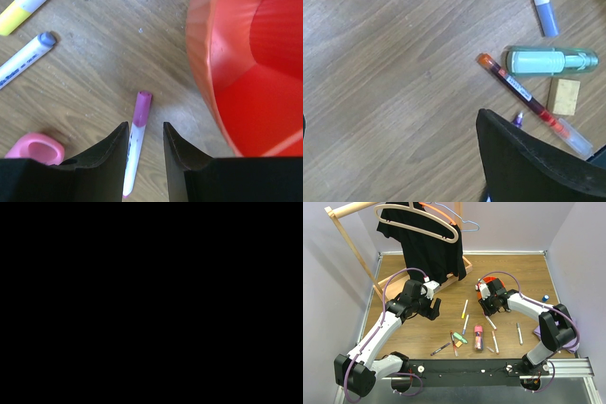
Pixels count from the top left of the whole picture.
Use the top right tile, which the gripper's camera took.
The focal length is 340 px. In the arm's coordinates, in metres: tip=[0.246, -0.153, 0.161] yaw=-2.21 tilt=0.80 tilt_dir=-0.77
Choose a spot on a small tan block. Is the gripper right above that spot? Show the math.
Small tan block: at (563, 96)
Going straight down, the gripper lands at: (373, 81)
Gap right in the image ≈ 0.170 m
Gap up in the image ≈ -0.016 m
Image right, in the arm's axes = (cos(yaw), sin(yaw)) = (cos(-2.21), sin(-2.21)) = (-0.597, -0.803)
Image up, in the arm's axes = (-sin(yaw), cos(yaw)) = (0.803, -0.597)
Move = gap right · image right + gap up · image up = 0.170 · (-0.597, -0.803) + (-0.016) · (0.803, -0.597) = (-0.114, -0.127) m
Target = tip + move = (0.246, -0.153) + (-0.114, -0.127) = (0.132, -0.280) m
Distance to move = √((-0.114)² + (-0.127)²) = 0.171 m
Lined up (within 0.02 m)? 0.171 ≥ 0.02, so no
